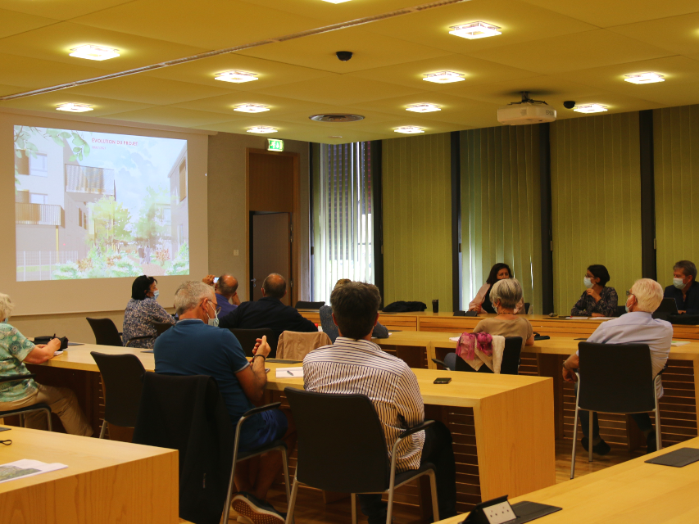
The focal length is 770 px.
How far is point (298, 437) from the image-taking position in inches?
119

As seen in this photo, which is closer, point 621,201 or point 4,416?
point 4,416

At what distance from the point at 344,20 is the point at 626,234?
217 inches

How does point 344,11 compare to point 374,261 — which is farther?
point 374,261

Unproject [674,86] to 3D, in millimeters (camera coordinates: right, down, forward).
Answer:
(2981, -1611, 7122)

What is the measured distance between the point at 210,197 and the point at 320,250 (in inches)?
80.4

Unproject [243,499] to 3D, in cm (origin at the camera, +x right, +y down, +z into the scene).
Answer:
(-48, 107, 349)

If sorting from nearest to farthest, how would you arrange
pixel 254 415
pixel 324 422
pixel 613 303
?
pixel 324 422
pixel 254 415
pixel 613 303

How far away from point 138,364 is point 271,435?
2.70ft

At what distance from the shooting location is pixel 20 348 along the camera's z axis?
458 cm

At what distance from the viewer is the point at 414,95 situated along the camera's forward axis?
735 centimetres

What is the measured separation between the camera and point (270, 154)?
1153cm

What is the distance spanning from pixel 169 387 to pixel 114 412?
937 mm

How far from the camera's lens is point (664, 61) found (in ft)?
20.1

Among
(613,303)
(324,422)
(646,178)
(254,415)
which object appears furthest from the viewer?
(646,178)

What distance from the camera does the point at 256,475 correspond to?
151 inches

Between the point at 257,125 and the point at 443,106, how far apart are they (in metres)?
2.42

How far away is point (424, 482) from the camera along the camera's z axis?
3689mm

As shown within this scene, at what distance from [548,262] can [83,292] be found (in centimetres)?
571

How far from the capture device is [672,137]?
878 cm

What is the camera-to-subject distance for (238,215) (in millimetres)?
11025

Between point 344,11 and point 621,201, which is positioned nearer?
point 344,11

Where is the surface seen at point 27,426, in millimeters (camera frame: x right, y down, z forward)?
(-2152, 1098, 5130)
